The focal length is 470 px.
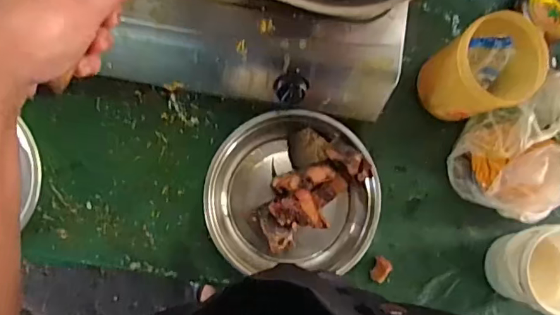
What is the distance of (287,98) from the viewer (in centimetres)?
65.2

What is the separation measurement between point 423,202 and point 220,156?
331 millimetres

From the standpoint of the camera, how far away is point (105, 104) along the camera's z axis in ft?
2.255

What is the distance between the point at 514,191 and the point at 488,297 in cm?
18.0

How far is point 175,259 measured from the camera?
27.05 inches

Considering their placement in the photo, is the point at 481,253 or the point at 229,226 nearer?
the point at 229,226

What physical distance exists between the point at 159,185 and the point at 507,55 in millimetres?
528

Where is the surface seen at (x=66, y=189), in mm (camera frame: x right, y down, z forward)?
(-305, 47, 669)

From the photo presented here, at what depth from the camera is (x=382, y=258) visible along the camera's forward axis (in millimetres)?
719

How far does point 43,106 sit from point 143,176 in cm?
16.7

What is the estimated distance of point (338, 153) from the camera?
2.247 ft

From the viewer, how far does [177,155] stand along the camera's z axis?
0.698 meters

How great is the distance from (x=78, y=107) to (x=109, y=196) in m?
0.133

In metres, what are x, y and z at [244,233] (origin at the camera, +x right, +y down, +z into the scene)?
(-0.053, 0.115, 0.691)

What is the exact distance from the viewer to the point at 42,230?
2.152 ft

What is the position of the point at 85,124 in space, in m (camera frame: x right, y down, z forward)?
(-0.280, -0.046, 0.683)

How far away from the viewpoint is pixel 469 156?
0.746 meters

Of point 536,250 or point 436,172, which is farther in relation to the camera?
point 436,172

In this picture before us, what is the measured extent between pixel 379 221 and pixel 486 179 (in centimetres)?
18.8

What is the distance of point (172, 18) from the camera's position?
2.047 feet
